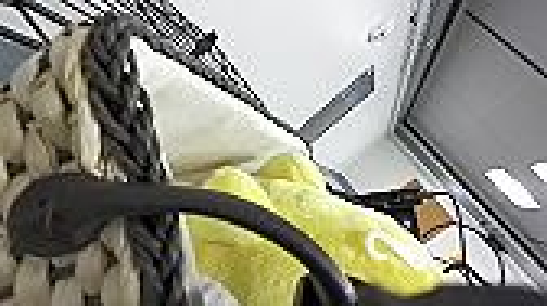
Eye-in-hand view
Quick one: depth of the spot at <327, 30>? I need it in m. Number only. 1.11
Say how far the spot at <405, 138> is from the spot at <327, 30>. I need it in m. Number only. 3.18
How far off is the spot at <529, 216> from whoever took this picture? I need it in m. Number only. 2.84
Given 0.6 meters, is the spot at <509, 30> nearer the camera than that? No
